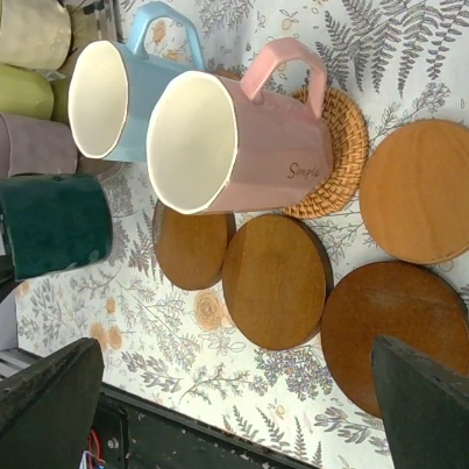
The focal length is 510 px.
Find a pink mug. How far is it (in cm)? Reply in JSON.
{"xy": [239, 149], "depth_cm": 27.1}
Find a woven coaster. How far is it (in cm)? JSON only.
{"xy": [331, 196], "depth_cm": 36.4}
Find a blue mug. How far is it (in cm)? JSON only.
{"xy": [119, 82], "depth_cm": 36.1}
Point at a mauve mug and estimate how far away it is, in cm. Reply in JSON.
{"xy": [26, 143], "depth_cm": 56.5}
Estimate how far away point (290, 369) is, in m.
0.414
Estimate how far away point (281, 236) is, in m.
0.395
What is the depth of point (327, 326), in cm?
37.1
